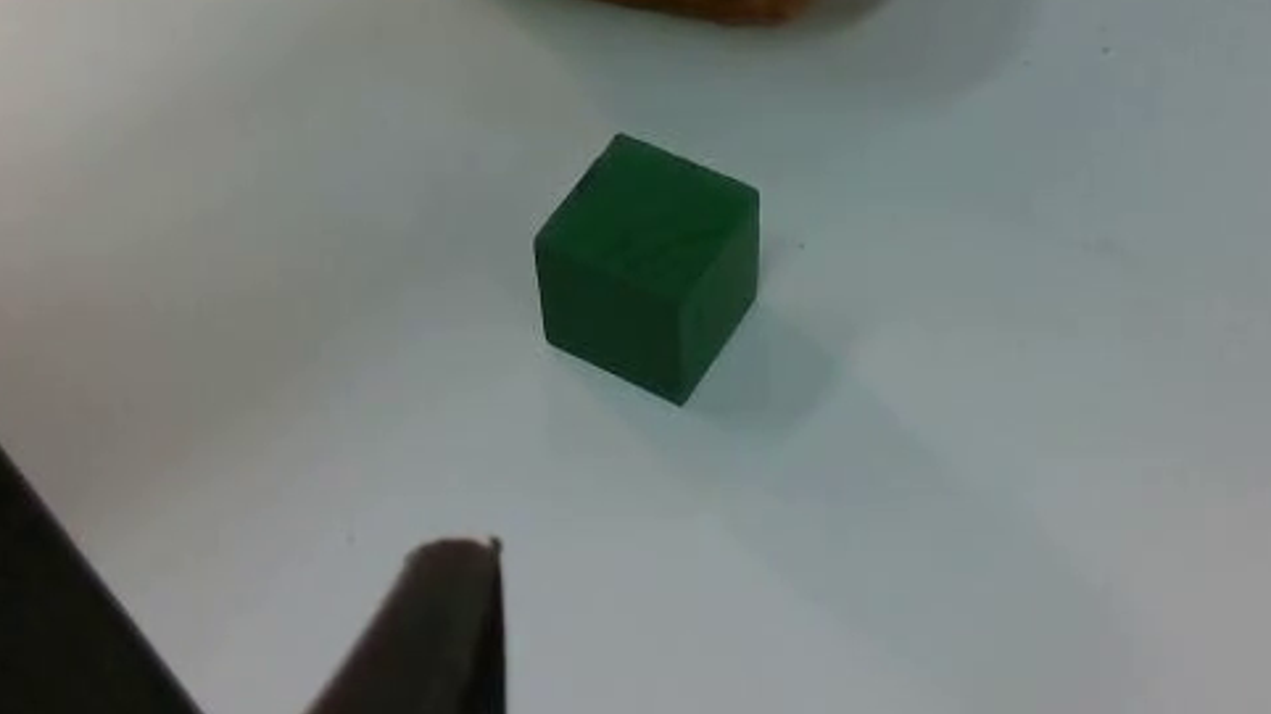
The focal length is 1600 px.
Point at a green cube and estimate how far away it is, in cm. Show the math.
Position in the image: (652, 243)
Endpoints: (599, 364), (694, 164)
Apparent size = sqrt((694 - 599)**2 + (364 - 164)**2) = 221 px
Actual size ~ 6.6 cm
Distance = focal length * actual size / apparent size = 1600 * 6.6 / 221 = 47.8 cm
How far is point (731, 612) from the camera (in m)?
0.43
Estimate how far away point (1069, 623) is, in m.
0.42
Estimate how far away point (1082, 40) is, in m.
0.56
